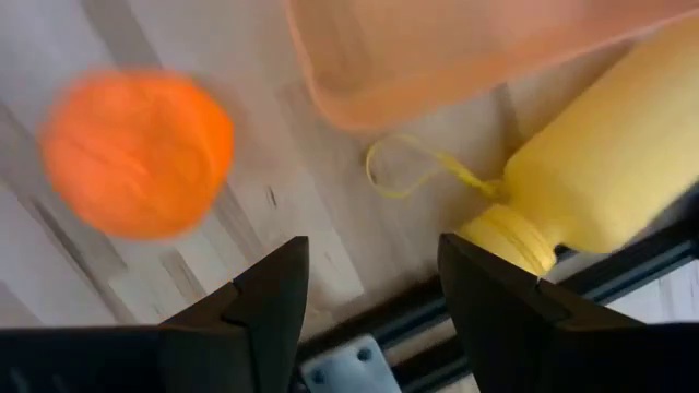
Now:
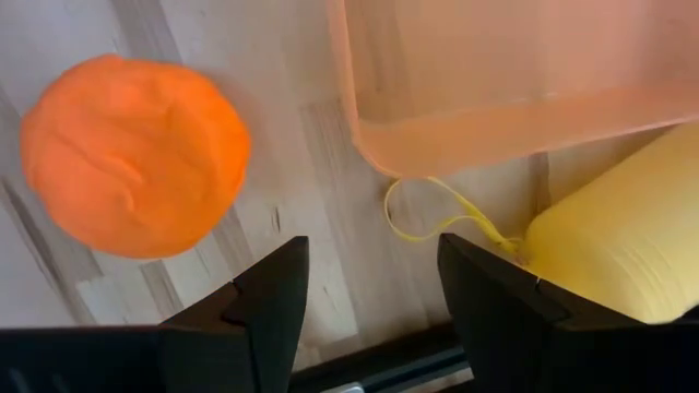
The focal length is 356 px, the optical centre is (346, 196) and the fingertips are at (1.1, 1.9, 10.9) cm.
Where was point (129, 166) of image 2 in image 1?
[132, 161]
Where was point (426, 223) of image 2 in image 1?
[409, 180]
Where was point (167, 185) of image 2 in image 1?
[166, 172]
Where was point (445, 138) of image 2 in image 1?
[409, 97]
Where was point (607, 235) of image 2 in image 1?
[580, 168]
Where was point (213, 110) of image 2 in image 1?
[197, 106]
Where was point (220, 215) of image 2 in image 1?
[215, 194]
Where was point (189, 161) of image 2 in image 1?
[182, 150]
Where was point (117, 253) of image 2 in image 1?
[133, 238]
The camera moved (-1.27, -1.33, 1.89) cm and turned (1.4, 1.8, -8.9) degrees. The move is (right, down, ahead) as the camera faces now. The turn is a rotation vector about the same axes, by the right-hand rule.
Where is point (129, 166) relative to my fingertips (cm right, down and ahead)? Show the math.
Same point in image 1: (132, 161)
Lens distortion: small
Corrected for the turn = (132, 161) rotated by (-1.4, -1.8, 8.9) degrees = (125, 135)
Parallax in y = 135 − 166 = -31 px
Pixels from centre = 135 − 196 = -61 px
Depth = (focal length × move down − pixels from centre × move ahead) / parallax = (356 × (-1.33) − (-61) × 1.89) / (-31) = (-473.48 − (-115.29)) / (-31) = -358.19 / (-31) = 11.6 cm
Right of the camera = (x − centre x) × depth / focal length = (129 − 346) × 11.6 / 356 = -7.1 cm
Down from the camera = (y − centre y) × depth / focal length = (166 − 196) × 11.6 / 356 = -1.0 cm
Offset = (right, down, depth) − fingertips = (-7.1, -1.0, 11.6) − (1.1, 1.9, 10.9) = (-8.2, -2.9, 0.7) cm
If I closed now, would that point be between the fingertips? no
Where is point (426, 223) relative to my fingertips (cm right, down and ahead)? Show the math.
Same point in image 1: (409, 180)
Lens distortion: small
Corrected for the turn = (409, 180) rotated by (-1.4, -1.8, 8.9) degrees = (399, 198)
Parallax in x = 399 − 426 = -27 px
Pixels from centre = 399 − 346 = 53 px
Depth = (focal length × move right − pixels from centre × move ahead) / parallax = (356 × (-1.27) − 53 × 1.89) / (-27) = (-452.12 − 100.17) / (-27) = -552.29 / (-27) = 20.5 cm
Right of the camera = (x − centre x) × depth / focal length = (426 − 346) × 20.5 / 356 = 4.6 cm
Down from the camera = (y − centre y) × depth / focal length = (223 − 196) × 20.5 / 356 = 1.6 cm
Offset = (right, down, depth) − fingertips = (4.6, 1.6, 20.5) − (1.1, 1.9, 10.9) = (3.5, -0.3, 9.6) cm
If I closed now, would that point be between the fingertips? no
